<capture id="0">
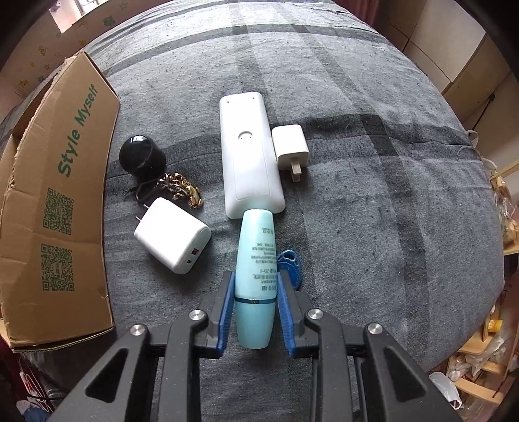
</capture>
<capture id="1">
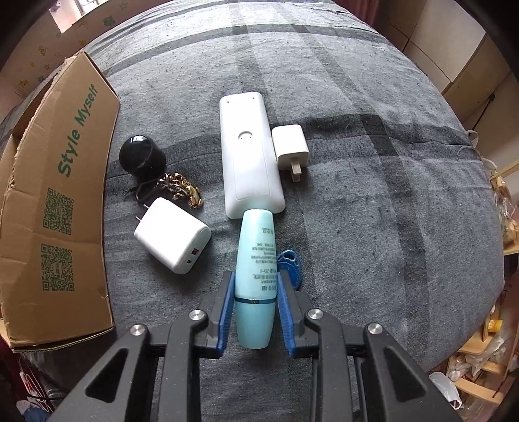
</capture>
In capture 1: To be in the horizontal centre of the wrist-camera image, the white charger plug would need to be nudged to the right.
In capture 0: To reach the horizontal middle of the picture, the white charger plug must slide right.
